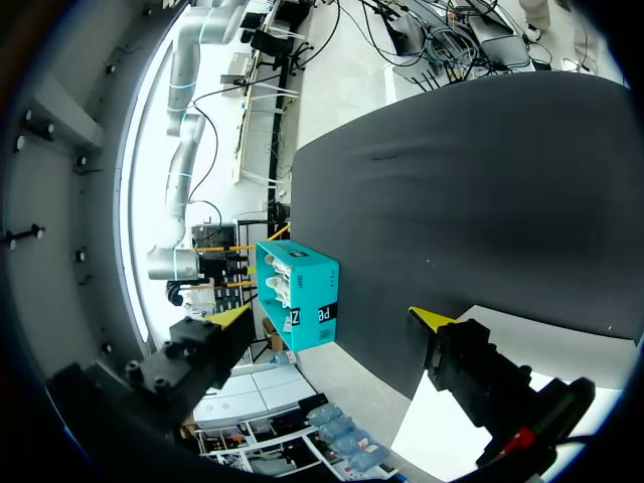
Quick check: how far is the shoebox located at <303, 292> from point <359, 154>, in millimetres? -> 403
I'm checking: the shoebox located at <303, 292> further than 1100 mm from the camera? -> no
Checking: how far is point <362, 123> from my camera right now, in millimetres? -> 505
I'd like the distance from the camera to point <272, 303>. Give it in millimetres. -> 901
How far from the camera would you say point <289, 327> is, in millimetres? -> 718
Could you tell me how far apart point <289, 327> and point <272, 303> really are, in millimetres? -> 216
